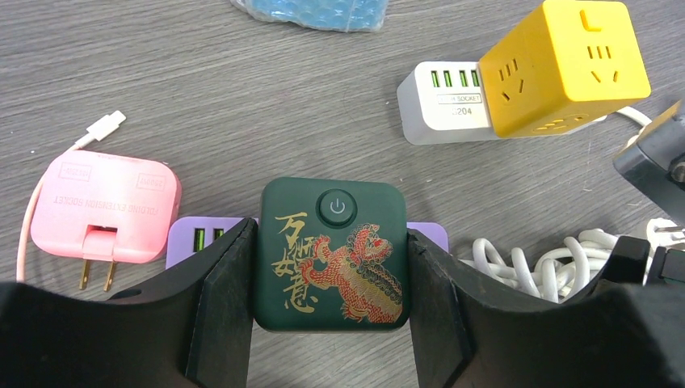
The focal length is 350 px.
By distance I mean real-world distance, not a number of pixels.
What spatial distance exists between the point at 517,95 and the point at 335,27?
13.1cm

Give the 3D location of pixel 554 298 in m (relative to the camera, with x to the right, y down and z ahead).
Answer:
(0.131, 0.064, 0.214)

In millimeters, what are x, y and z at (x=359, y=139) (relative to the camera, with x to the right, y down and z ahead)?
(12, -39, 245)

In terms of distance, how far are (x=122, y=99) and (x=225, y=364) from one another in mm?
187

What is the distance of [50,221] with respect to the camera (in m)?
0.178

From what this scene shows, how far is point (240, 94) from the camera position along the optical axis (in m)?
0.231

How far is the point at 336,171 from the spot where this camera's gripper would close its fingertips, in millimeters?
94

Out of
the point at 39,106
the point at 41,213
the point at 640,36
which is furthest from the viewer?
the point at 640,36

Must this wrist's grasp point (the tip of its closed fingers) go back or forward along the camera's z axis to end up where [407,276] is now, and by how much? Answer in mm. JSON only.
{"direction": "back", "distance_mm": 22}

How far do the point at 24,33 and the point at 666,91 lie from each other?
51.5cm

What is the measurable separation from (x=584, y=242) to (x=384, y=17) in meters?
0.229

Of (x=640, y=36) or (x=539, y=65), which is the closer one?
(x=539, y=65)

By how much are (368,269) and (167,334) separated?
0.073 m

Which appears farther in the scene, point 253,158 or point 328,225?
point 253,158

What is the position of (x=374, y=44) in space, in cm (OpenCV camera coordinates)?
(2.4, -11.3, 26.3)

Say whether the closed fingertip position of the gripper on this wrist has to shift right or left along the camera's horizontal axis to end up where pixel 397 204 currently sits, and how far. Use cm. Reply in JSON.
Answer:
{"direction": "right", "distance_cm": 2.5}

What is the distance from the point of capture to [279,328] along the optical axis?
11.5cm

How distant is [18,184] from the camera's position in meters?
0.192

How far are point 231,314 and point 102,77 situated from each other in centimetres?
19.2

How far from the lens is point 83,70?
0.211 metres

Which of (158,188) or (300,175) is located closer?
(158,188)

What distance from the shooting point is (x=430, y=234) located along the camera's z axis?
0.669ft

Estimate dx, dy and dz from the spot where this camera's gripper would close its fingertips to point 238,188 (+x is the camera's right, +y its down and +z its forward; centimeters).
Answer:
(-6.2, -2.2, 7.0)

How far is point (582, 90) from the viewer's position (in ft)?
0.591

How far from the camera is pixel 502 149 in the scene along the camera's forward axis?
0.896ft

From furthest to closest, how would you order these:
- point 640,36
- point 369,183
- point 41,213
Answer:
1. point 640,36
2. point 41,213
3. point 369,183

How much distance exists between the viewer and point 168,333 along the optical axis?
2.57 inches
